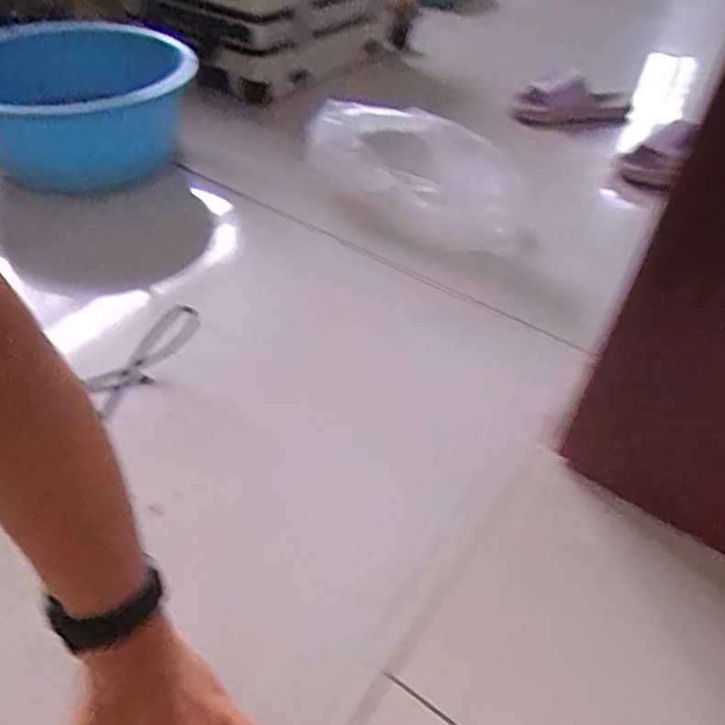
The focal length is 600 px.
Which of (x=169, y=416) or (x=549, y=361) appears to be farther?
(x=549, y=361)

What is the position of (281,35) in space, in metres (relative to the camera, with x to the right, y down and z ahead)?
(-0.139, -0.560, 1.030)

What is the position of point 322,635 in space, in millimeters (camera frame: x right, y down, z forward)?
(-30, 204, 450)

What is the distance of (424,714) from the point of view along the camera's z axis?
1.358 ft

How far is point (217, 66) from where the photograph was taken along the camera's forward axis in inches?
43.58

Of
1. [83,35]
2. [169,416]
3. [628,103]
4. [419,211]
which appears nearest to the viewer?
[169,416]

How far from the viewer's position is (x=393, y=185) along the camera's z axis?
851 mm

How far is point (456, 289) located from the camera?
77.1 centimetres

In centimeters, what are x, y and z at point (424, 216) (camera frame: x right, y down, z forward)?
(8.7, -20.5, 84.2)

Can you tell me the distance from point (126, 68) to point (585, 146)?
748 millimetres

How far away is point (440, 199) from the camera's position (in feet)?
2.863

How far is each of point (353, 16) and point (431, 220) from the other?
2.293 feet

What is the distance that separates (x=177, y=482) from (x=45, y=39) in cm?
84.3

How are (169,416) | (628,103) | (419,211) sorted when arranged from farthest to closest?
(628,103) → (419,211) → (169,416)

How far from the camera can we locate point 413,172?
878 millimetres

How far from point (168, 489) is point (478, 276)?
472mm

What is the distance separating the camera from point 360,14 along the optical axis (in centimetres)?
124.7

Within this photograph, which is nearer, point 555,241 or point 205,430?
point 205,430

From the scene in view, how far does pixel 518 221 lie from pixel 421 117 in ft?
0.598

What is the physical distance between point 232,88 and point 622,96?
0.703 meters

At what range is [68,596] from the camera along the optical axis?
1.119ft

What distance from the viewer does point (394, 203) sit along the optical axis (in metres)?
0.860

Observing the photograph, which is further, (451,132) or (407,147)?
(407,147)
